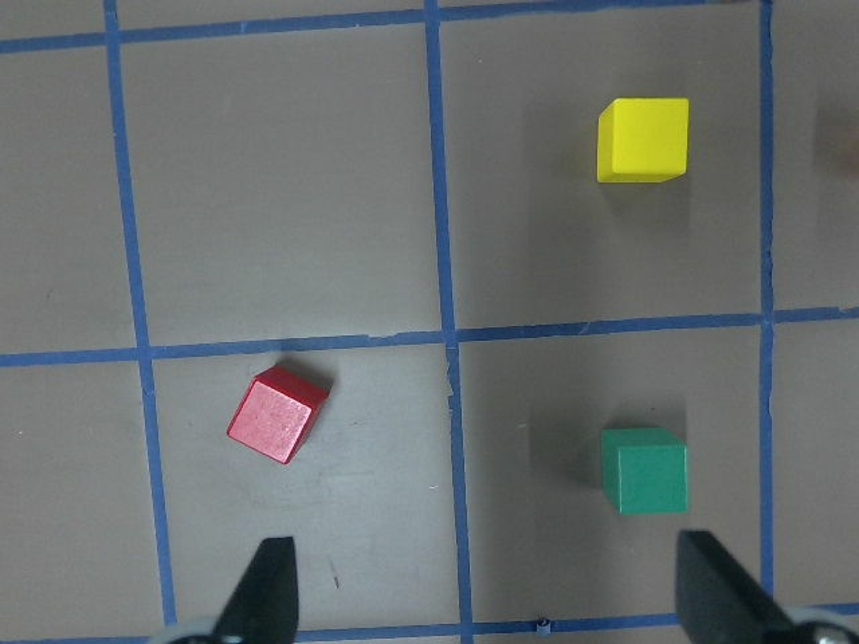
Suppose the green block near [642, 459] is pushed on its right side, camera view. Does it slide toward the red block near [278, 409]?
yes

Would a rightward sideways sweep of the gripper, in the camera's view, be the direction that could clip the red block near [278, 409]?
no

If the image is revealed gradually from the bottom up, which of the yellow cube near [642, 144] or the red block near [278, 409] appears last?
the yellow cube

